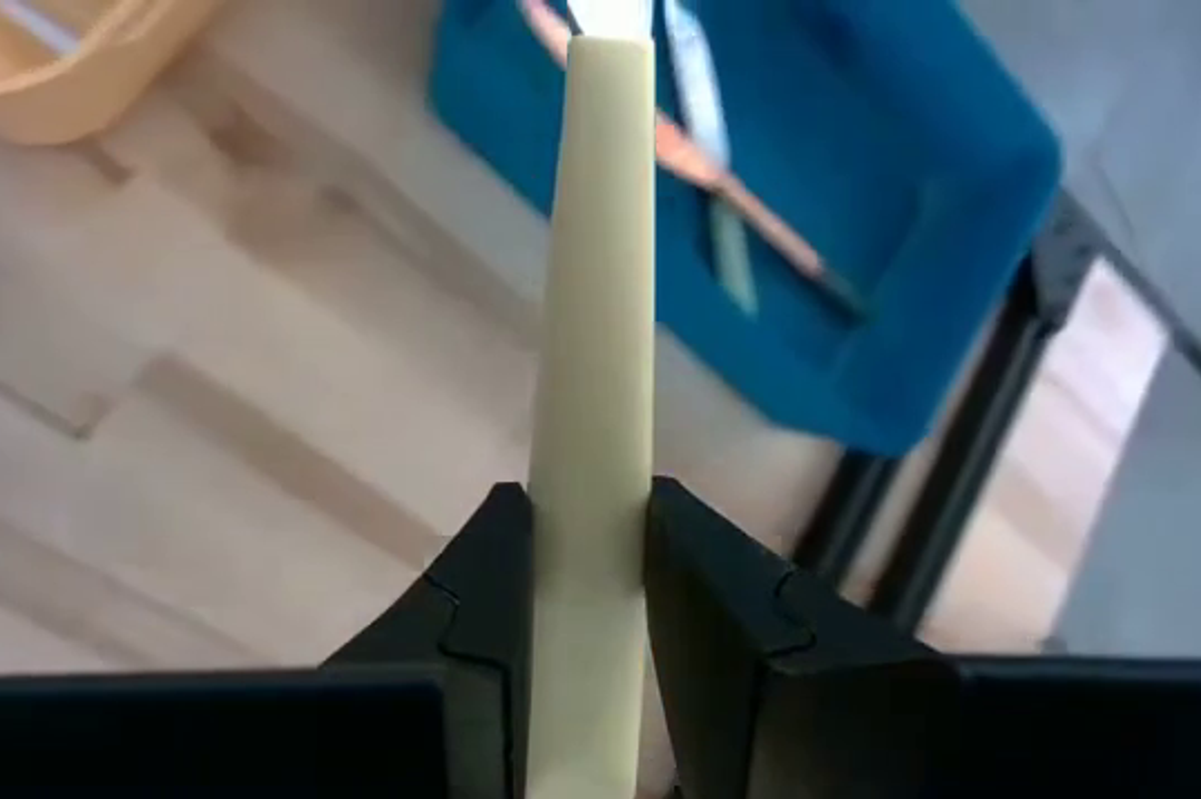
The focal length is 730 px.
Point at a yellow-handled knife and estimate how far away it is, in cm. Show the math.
Location: (597, 335)
Endpoints: (536, 400), (652, 403)
Apparent span = √((652 − 536)² + (403 − 400)²) = 116 px
True span ≈ 1.6 cm
Depth = focal length × true span / apparent span = 730 × 1.6 / 116 = 10.1 cm
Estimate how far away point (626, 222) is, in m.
0.106
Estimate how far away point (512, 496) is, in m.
0.100
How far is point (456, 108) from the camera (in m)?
0.285
